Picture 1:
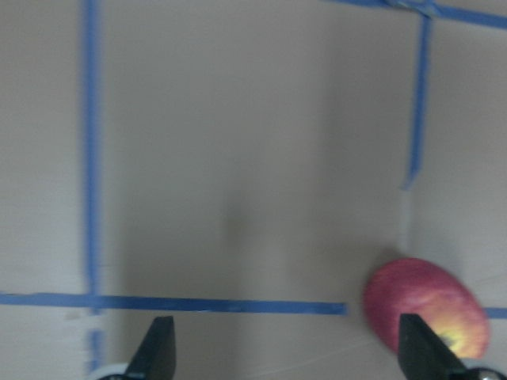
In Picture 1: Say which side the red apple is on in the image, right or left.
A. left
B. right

B. right

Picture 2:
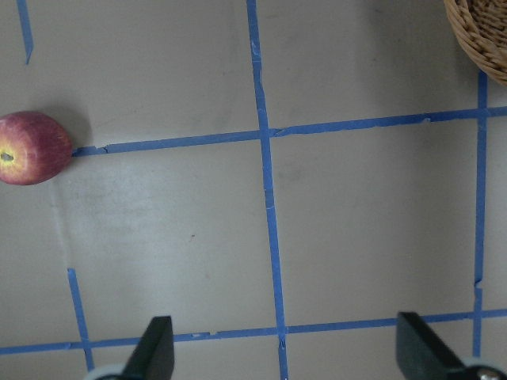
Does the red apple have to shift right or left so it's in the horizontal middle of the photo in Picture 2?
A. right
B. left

A. right

